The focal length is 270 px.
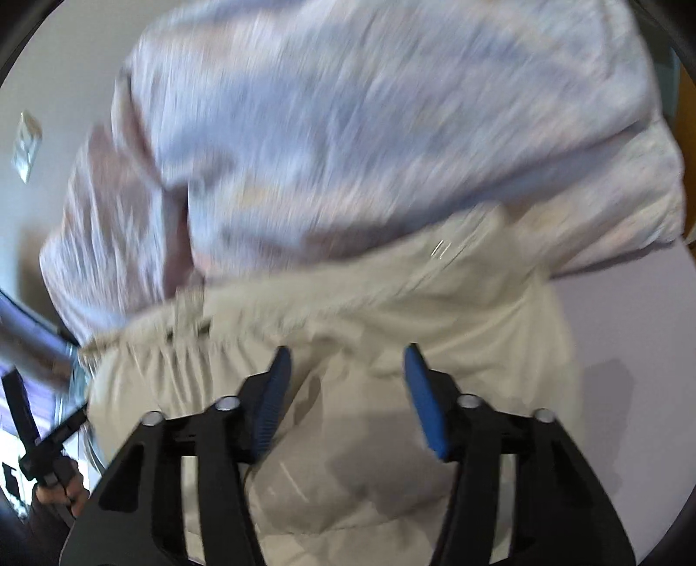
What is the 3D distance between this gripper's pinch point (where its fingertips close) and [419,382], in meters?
0.042

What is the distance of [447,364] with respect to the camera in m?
0.208

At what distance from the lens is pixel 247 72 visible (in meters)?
0.141

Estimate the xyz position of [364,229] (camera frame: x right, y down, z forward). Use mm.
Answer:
(14, -43, 210)

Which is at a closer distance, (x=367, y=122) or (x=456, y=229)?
(x=367, y=122)

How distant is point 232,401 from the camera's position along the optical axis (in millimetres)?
77

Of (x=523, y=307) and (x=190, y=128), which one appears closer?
(x=190, y=128)

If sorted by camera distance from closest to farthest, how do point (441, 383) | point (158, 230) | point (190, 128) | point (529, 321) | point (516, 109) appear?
point (441, 383)
point (516, 109)
point (190, 128)
point (529, 321)
point (158, 230)

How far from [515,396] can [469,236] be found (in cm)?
14.9

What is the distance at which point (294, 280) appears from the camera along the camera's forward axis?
0.859 ft

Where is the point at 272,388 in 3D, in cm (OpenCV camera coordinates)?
(-2.7, 3.8, 9.0)

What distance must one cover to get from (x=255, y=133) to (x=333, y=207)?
87 millimetres

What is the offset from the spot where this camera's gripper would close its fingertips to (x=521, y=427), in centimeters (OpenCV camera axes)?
(5.6, 1.0, -6.5)

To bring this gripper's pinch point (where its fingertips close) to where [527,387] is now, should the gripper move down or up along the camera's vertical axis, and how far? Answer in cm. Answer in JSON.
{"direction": "down", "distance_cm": 5.6}

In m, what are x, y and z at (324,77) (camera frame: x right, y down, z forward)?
(-0.014, -0.131, 0.134)

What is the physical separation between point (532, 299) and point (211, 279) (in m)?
0.354

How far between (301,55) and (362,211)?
12.7 centimetres

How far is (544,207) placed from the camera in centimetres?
17.4

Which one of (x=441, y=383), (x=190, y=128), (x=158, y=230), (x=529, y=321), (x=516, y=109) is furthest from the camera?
(x=158, y=230)

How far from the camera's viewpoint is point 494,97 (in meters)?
0.126

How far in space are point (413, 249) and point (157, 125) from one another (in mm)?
288

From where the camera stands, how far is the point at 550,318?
20.5 cm

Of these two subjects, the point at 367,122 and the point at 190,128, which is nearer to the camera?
the point at 367,122

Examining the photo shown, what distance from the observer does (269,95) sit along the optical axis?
146 mm

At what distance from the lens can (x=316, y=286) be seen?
0.851 feet

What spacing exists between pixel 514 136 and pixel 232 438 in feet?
0.724

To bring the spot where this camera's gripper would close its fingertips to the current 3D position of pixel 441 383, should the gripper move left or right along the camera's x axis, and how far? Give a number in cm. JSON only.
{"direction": "right", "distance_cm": 3.3}
